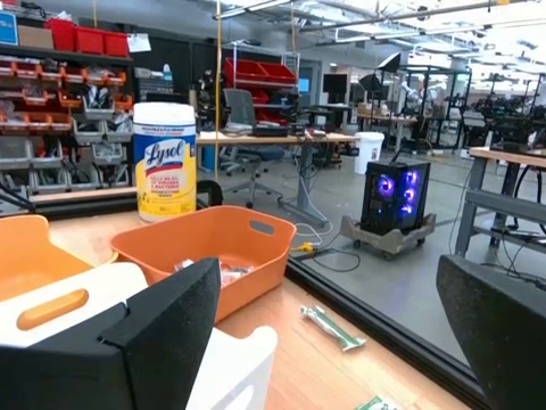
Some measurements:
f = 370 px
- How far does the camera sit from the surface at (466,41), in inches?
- I'd say 194 inches.
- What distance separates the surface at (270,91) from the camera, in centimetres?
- The camera is 400 centimetres from the surface at (270,91).
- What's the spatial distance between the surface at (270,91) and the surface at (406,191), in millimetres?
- That's roughly 2142 millimetres.
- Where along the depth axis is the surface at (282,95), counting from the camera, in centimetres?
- It's 397 centimetres away.
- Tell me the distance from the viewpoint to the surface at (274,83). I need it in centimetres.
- I'd say 394 centimetres.
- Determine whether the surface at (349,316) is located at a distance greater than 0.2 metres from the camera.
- yes
